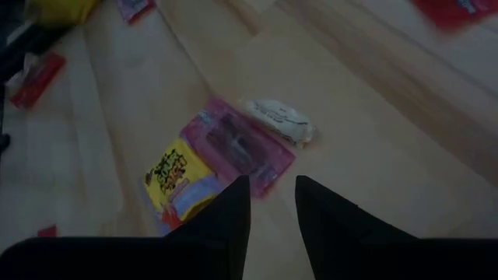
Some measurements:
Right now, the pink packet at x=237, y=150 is 121 mm from the gripper tips.
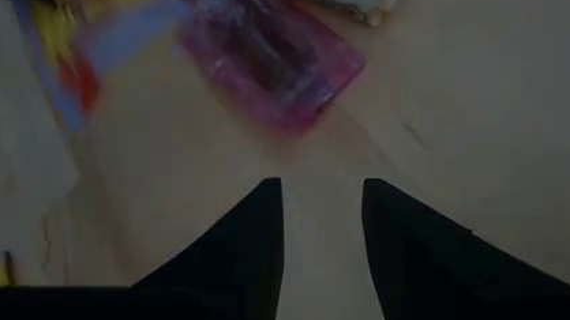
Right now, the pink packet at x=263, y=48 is 123 mm from the gripper tips.
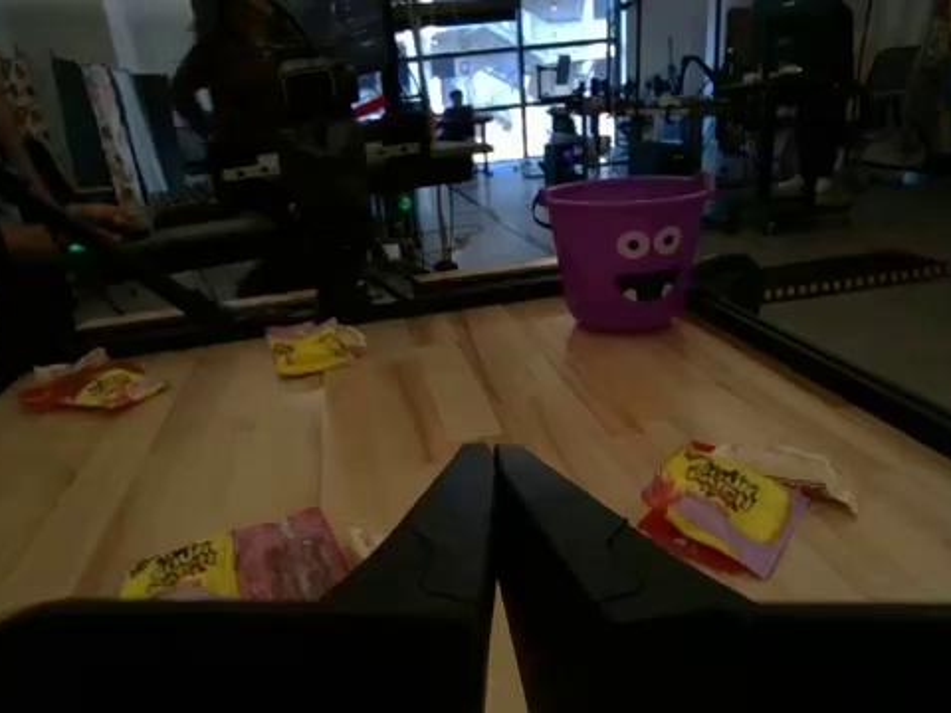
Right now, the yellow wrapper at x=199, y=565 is 284 mm from the gripper tips.
